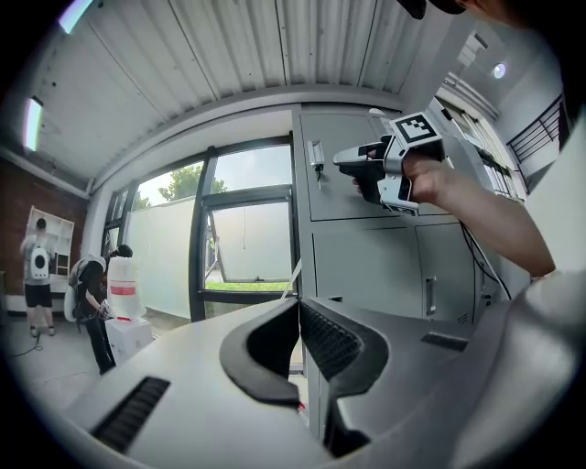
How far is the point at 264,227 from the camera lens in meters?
1.253

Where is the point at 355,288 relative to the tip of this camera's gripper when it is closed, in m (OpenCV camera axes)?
(0.132, 0.073, 0.180)

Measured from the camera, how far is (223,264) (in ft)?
4.141

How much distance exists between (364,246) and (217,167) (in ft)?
5.405

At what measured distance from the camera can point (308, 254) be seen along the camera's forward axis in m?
0.315

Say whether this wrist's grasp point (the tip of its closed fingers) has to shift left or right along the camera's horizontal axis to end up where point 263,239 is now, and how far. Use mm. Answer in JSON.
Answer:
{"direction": "left", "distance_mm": 295}

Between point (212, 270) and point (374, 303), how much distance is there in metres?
1.388

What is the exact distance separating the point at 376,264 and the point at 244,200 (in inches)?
44.05

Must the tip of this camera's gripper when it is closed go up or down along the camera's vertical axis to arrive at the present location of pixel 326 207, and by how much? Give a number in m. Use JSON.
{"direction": "up", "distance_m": 0.118}

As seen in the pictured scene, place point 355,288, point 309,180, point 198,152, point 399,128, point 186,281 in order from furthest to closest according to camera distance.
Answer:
point 198,152, point 186,281, point 309,180, point 355,288, point 399,128

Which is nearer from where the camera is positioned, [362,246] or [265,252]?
[362,246]

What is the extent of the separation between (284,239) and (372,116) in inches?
41.59

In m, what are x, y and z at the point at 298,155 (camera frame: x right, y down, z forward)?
(0.010, -0.234, 0.382)

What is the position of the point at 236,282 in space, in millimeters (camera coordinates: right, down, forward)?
(-565, 485, 1253)

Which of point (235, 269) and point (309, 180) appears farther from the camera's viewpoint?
point (235, 269)

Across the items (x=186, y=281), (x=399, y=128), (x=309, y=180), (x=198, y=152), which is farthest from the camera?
(x=198, y=152)

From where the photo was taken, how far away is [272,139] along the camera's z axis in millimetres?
1315

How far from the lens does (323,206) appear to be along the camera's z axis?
34.1cm

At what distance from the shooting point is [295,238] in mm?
1129

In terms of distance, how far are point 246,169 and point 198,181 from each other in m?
0.591

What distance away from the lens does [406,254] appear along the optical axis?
299mm

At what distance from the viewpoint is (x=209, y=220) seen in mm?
1252

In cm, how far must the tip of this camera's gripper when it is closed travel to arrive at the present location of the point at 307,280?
19.9

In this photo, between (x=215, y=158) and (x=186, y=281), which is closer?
(x=186, y=281)

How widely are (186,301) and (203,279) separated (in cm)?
36.4

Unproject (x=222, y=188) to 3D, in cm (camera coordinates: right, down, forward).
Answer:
(-73.2, -46.1, 128.9)

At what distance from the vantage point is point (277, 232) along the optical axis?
1.244 meters
